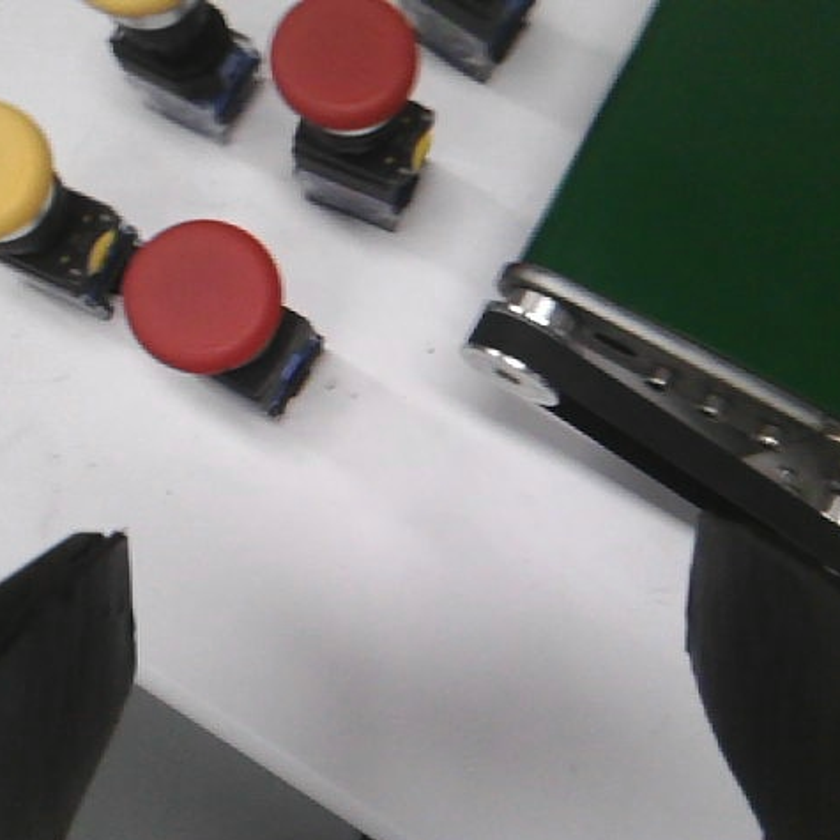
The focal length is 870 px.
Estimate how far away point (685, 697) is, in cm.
25.8
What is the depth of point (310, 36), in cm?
22.1
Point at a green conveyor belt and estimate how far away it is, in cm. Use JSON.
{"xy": [766, 195], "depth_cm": 21.6}
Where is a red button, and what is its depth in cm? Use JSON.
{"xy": [345, 53], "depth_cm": 21.9}
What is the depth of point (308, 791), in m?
0.26
